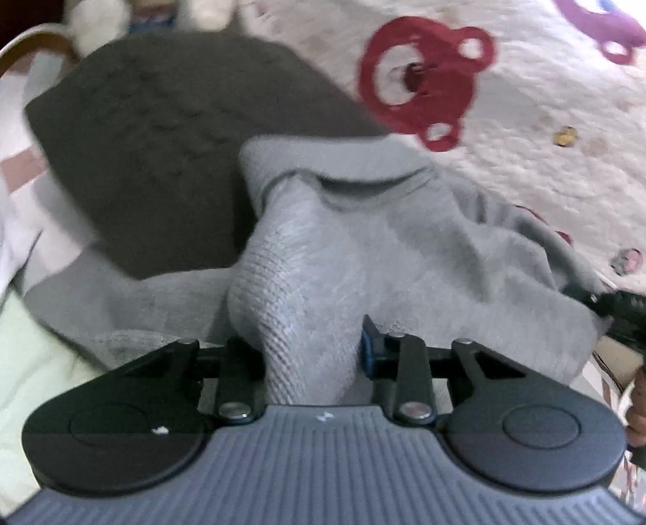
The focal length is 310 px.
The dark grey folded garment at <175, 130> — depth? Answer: 18.1 cm
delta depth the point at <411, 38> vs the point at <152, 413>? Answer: 33.8 cm
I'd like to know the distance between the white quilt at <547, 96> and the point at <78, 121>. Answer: 59.4 cm
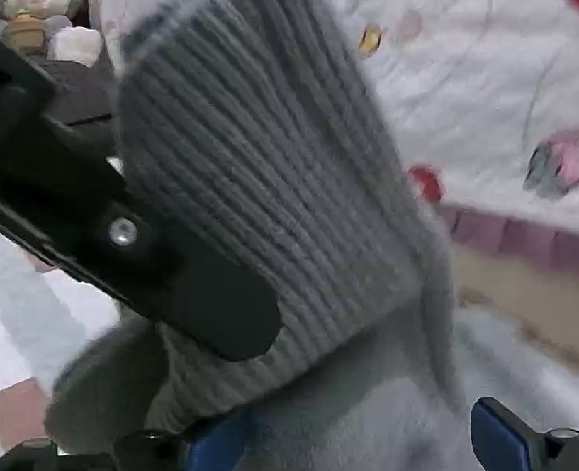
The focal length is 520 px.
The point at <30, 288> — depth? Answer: 48.7 cm
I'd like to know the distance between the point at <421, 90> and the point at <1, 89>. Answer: 58.2 cm
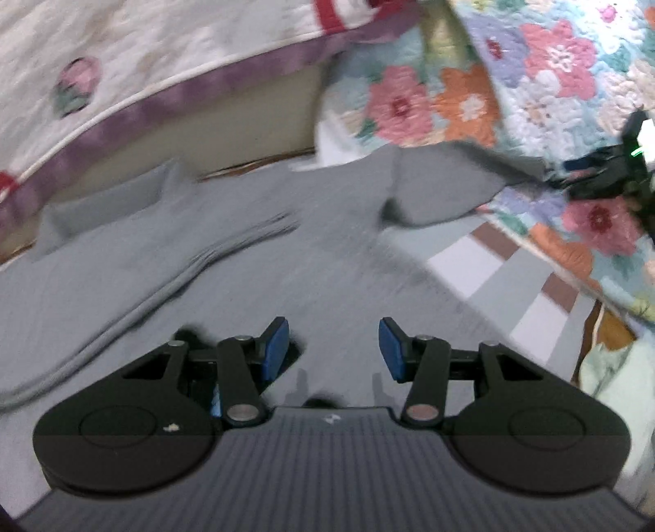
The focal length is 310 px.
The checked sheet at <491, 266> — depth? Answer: 36.7 cm
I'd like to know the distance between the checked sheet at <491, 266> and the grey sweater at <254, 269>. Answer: 29.7 cm
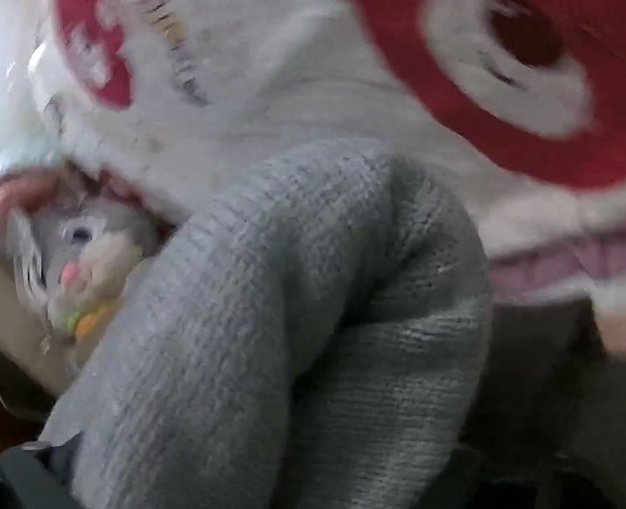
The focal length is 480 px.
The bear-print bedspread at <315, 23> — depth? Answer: 32.3 cm
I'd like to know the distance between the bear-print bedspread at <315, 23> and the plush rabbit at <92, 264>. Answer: 37.2 cm
